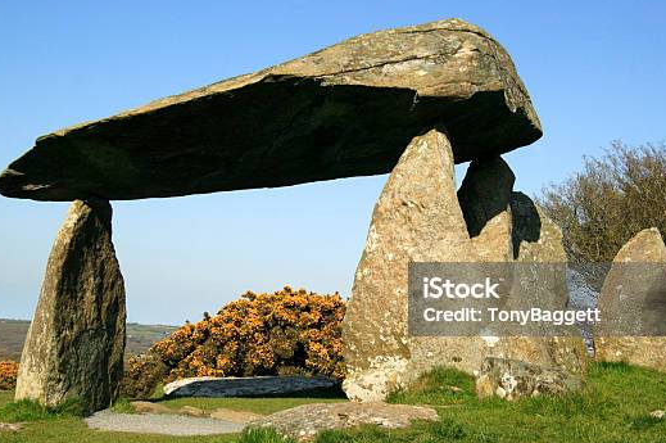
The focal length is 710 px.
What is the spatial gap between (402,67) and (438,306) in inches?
166

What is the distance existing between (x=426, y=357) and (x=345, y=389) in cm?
154

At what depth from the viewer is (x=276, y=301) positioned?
2352 centimetres

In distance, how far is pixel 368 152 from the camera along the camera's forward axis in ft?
47.5

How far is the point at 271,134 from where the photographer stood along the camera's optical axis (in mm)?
13082

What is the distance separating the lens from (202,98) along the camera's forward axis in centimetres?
1169

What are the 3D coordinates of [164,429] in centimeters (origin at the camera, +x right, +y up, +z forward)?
(-275, -340, 1169)

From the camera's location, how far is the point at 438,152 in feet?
43.2

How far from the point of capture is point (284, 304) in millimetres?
23203

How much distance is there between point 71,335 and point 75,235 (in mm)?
2006

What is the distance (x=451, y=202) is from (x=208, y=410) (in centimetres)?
645

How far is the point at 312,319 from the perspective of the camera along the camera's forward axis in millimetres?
22749

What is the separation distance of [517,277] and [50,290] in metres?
9.58

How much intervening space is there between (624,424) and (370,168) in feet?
27.8

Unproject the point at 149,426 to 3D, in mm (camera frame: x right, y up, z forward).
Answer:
(-3110, -3479, 12112)

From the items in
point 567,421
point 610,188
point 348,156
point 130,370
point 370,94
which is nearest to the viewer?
point 567,421

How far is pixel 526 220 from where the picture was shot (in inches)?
677

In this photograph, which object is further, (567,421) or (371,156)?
(371,156)

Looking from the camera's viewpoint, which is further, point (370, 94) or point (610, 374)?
point (610, 374)

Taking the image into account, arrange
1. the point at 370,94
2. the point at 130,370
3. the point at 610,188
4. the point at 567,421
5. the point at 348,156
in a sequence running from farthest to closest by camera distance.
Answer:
the point at 610,188, the point at 130,370, the point at 348,156, the point at 370,94, the point at 567,421

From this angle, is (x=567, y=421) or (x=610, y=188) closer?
(x=567, y=421)

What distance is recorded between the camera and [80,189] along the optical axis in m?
14.7

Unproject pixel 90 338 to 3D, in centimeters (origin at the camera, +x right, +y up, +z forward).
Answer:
(-501, -241, 1475)
